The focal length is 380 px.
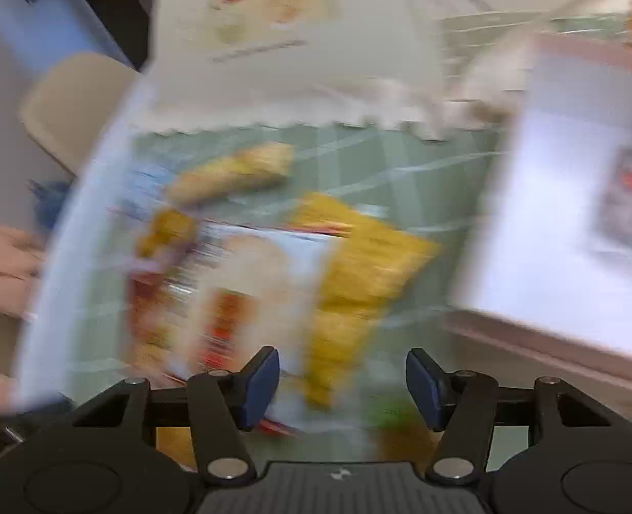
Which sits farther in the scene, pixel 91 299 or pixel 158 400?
pixel 91 299

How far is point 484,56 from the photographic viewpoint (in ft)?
0.843

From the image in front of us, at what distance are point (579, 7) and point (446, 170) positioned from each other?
1.055ft

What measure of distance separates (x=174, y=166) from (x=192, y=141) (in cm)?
3.4

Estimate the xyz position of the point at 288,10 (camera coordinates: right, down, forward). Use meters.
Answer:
(-0.028, -0.220, 0.291)

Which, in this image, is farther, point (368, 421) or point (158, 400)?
point (368, 421)

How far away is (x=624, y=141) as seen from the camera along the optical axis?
0.189 m

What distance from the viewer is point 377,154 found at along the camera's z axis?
0.266 m

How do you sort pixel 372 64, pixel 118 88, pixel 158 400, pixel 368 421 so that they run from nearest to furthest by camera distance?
pixel 158 400, pixel 368 421, pixel 372 64, pixel 118 88

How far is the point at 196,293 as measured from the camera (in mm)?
227

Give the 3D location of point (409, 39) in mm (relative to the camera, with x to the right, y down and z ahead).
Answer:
(69, -166, 252)

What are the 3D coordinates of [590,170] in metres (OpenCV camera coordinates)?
(0.175, -0.057, 0.195)

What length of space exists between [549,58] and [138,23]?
3.892m

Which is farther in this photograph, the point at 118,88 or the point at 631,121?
the point at 118,88

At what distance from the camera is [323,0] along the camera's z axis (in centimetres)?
27.1

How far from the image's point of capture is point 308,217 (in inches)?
8.82

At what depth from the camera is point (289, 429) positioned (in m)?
0.186

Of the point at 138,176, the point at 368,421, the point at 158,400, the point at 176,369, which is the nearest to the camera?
the point at 158,400

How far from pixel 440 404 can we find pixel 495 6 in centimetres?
45.3

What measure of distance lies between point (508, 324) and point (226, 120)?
0.333 meters

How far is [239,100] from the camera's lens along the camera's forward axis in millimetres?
358

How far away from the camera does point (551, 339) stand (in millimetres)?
109

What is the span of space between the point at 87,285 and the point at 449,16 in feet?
1.552
